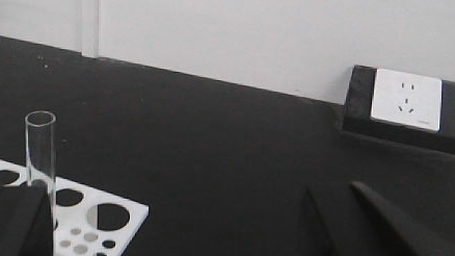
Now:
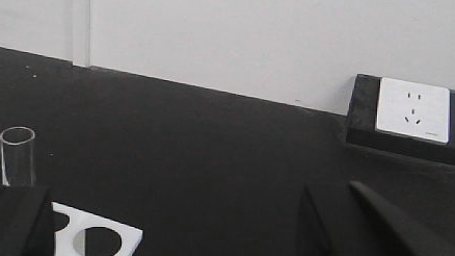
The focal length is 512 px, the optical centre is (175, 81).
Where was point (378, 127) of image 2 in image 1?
[373, 116]
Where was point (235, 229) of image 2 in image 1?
[234, 209]
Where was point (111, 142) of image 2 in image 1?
[120, 128]
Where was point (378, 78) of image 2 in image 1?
[374, 69]
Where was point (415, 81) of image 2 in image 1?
[409, 72]
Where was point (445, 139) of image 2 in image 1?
[436, 128]
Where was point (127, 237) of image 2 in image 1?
[134, 212]
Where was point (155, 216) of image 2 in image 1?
[161, 195]
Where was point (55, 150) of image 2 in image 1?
[67, 135]
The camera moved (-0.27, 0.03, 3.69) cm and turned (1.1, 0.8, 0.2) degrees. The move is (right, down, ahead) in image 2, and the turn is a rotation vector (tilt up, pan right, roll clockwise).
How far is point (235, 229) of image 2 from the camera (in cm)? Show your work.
Match in image 1: (234, 209)
Lens distortion: small
With the camera's turn undone = (234, 209) rotated by (-1.1, -0.8, -0.2) degrees = (228, 219)
Disparity in y = 219 - 229 = -10 px
Pixels from centre = 219 - 81 = 138 px
Depth = (focal length * move down - pixels from centre * move ahead) / disparity = (512 * 0.03 - 138 * 3.69) / (-10) = (15.36 - 509.22) / (-10) = -493.86 / (-10) = 49.4 cm
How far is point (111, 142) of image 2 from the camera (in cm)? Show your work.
Match in image 1: (120, 128)
Lens distortion: small
With the camera's turn undone = (120, 128) rotated by (-1.1, -0.8, -0.2) degrees = (113, 138)
Disparity in y = 138 - 142 = -4 px, too small to triangulate
Depth by eye ~ 63.5 cm
